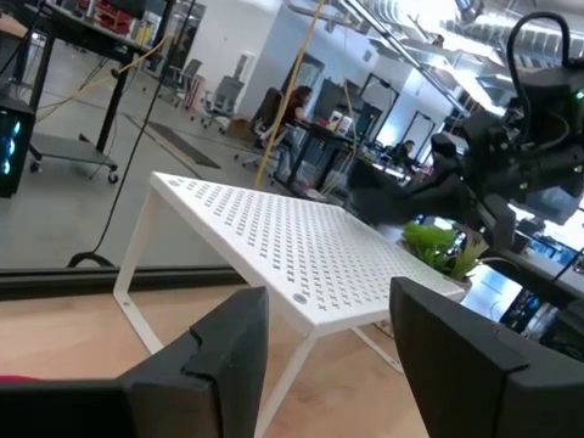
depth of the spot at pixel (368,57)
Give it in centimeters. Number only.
434.7
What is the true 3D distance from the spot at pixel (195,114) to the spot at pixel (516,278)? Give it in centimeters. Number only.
430.6
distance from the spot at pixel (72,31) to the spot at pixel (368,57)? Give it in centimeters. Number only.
308.4
